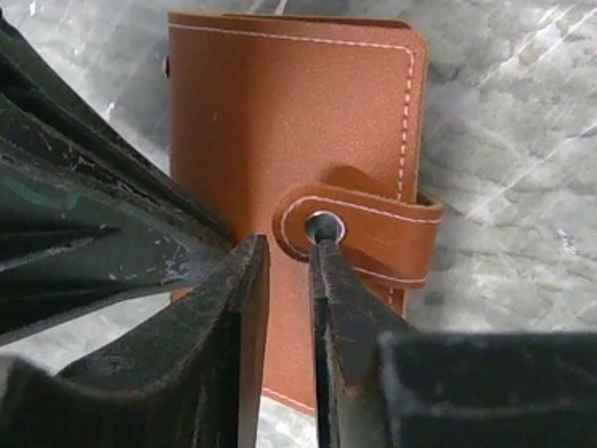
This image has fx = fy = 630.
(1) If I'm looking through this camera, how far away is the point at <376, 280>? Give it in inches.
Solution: 6.0 inches
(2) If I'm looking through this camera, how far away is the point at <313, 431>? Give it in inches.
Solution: 8.1 inches
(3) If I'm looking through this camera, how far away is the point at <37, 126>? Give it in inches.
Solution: 5.0 inches
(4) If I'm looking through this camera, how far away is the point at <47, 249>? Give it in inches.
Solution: 5.5 inches
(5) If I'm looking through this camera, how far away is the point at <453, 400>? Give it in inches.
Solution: 1.3 inches
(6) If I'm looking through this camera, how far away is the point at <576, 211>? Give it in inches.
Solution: 5.8 inches
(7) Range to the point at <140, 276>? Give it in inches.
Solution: 6.3 inches
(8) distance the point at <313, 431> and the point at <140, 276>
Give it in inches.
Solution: 3.2 inches
